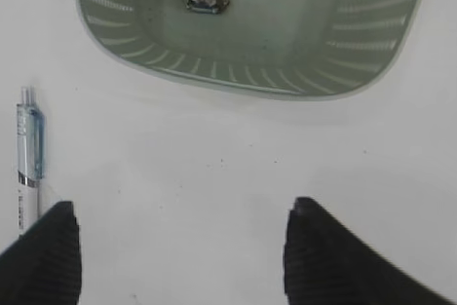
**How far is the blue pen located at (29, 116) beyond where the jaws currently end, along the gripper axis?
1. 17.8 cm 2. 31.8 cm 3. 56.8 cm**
1

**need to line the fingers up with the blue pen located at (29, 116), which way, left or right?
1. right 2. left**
2

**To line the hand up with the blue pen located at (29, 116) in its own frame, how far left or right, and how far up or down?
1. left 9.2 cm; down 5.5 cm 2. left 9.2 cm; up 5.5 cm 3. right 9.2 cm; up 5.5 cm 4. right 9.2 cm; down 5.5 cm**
1

